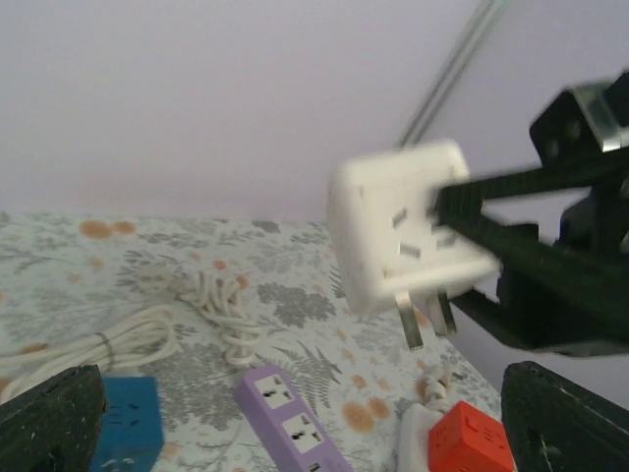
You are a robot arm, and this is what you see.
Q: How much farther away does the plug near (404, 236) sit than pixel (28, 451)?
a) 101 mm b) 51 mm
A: a
